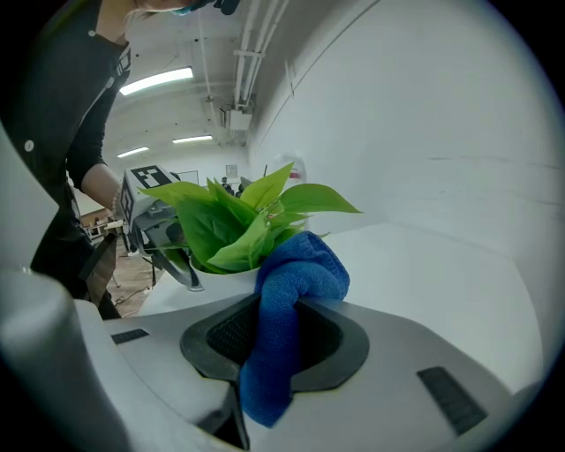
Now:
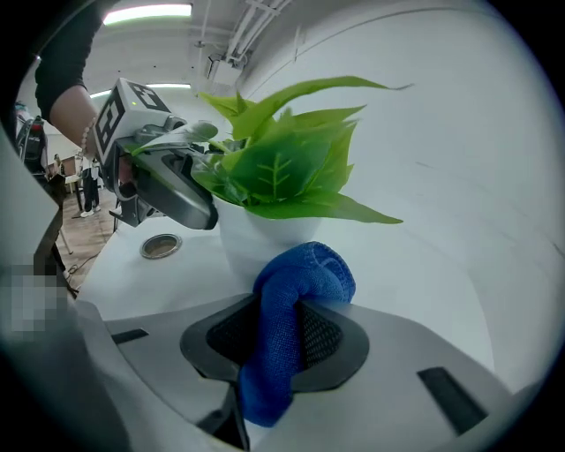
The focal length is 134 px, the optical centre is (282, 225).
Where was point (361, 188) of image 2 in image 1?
[384, 200]
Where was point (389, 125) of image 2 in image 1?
[393, 130]
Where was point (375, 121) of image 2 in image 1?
[379, 130]
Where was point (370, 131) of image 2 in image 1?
[377, 142]
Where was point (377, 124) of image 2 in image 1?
[381, 133]
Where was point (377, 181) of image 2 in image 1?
[397, 189]
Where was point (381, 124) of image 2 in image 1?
[385, 131]
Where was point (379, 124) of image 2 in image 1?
[383, 131]
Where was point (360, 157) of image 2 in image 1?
[375, 170]
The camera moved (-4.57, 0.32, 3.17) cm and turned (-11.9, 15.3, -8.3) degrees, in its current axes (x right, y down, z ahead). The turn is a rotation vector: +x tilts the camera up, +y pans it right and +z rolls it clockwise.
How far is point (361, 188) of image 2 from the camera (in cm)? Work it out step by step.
In image 1: (384, 200)
Lens distortion: too large to triangulate
Depth ≈ 63.5 cm
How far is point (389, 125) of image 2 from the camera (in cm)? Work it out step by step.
In image 1: (393, 130)
Lens distortion: too large to triangulate
Depth ≈ 44.6 cm
